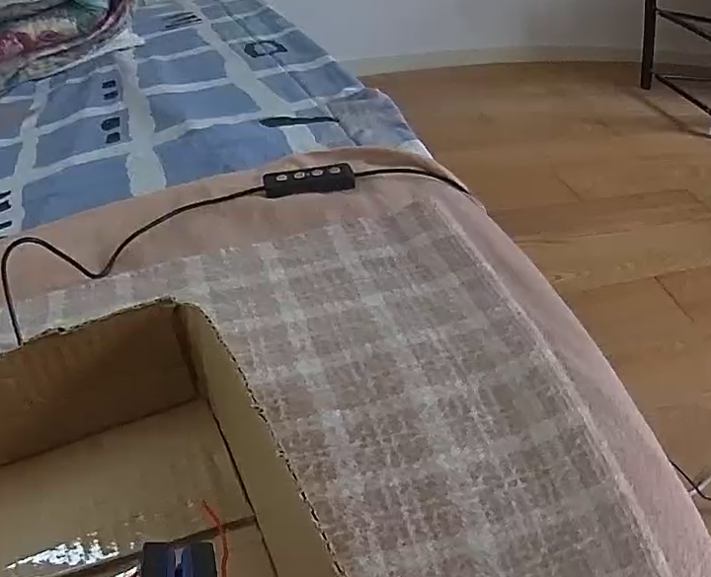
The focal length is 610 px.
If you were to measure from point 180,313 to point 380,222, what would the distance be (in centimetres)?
18.7

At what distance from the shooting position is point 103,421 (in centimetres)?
27.9

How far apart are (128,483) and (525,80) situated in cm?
161.6

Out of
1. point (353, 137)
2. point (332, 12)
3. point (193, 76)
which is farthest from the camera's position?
point (332, 12)

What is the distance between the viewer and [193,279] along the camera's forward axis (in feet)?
1.257

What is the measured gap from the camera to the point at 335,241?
407 mm

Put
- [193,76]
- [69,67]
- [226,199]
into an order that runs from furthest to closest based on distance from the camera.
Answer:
[69,67] → [193,76] → [226,199]

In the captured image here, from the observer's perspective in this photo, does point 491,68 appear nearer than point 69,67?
No

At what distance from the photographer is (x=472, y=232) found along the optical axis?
417mm

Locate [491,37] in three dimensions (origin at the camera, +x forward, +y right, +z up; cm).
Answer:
(165.6, 43.4, 73.2)

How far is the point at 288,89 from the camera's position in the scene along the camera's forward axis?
0.710 metres

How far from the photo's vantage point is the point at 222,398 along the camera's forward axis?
0.859ft

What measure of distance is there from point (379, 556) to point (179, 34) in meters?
1.013

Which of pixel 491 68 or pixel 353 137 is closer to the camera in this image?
pixel 353 137

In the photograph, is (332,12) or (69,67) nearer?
(69,67)

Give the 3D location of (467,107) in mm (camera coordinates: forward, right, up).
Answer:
(1433, 291, 443)

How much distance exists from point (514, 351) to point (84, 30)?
3.007 ft

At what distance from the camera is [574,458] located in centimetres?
26.0

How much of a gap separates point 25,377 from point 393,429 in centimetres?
17.8

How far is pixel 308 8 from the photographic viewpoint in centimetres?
147.9

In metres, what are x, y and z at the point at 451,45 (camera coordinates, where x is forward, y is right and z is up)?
(1.644, 0.310, 0.693)

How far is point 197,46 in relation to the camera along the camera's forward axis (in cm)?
92.2

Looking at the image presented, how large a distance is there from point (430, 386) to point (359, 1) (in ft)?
4.746
